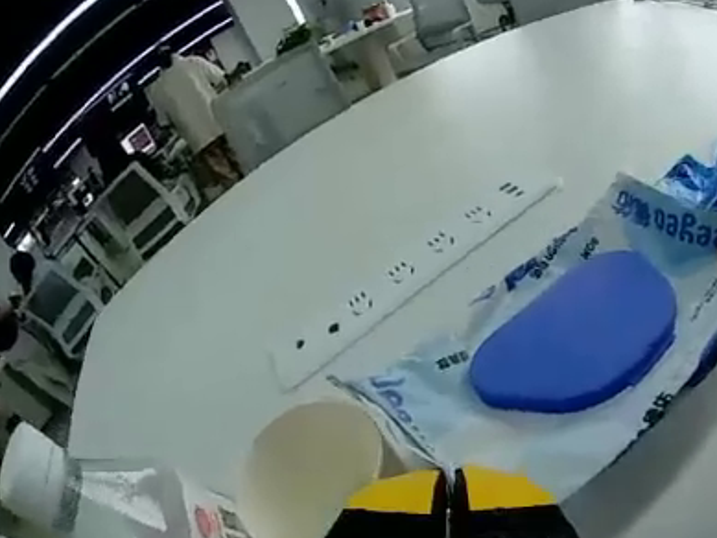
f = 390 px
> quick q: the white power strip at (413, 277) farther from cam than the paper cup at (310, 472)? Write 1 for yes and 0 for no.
1
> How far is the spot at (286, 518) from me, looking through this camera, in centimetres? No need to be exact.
13 cm
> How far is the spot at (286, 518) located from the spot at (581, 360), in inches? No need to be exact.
5 in
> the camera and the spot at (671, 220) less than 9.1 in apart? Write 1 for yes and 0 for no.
1
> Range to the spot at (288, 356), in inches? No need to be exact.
13 in
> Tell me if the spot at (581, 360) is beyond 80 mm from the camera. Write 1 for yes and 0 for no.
1
